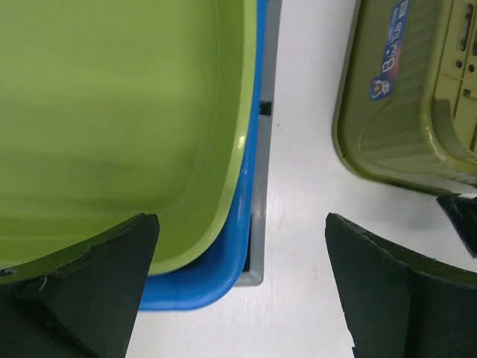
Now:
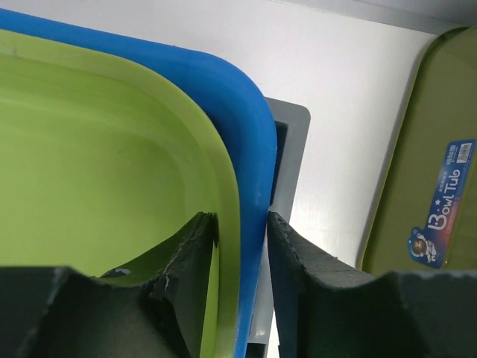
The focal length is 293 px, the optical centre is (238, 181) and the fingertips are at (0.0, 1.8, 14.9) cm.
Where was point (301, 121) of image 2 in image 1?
out of view
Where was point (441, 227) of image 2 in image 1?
[391, 66]
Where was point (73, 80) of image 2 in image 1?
out of view
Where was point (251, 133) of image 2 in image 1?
out of view
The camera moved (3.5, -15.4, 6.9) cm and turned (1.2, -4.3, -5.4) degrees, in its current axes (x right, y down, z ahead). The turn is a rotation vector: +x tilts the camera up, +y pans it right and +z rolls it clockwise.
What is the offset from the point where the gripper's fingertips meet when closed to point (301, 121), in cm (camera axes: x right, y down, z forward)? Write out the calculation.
Match in image 1: out of view, so can't triangulate
Estimated depth ≈ 17.1 cm
Right of the camera = (x − centre x) × depth / focal length = (301 − 238) × 17.1 / 293 = 3.7 cm
Down from the camera = (y − centre y) × depth / focal length = (121 − 181) × 17.1 / 293 = -3.5 cm
From the fingertips = (right, down, depth) − fingertips = (3.7, -3.5, 17.1) − (0.0, 1.8, 14.9) = (3.7, -5.3, 2.2) cm
Would closing now pinch that exact spot? no
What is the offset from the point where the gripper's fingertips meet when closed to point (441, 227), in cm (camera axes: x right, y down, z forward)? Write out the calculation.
Match in image 1: (391, 66)
Lens distortion: small
Without the rotation = (391, 66) rotated by (-1.2, 4.3, 5.4) degrees = (429, 84)
Shift in y = 84 − 227 = -143 px
Pixels from centre = 84 − 181 = -97 px
Depth = (focal length × move down − pixels from centre × move ahead) / shift = (293 × (-15.4) − (-97) × 6.9) / (-143) = (-4512.2 − (-669.3)) / (-143) = -3842.9 / (-143) = 26.9 cm
Right of the camera ≈ 18.9 cm
Down from the camera ≈ 4.3 cm
From the fingertips = (right, down, depth) − fingertips = (18.9, 4.3, 26.9) − (0.0, 1.8, 14.9) = (18.9, 2.5, 12.0) cm
Would closing now pinch that exact spot? no
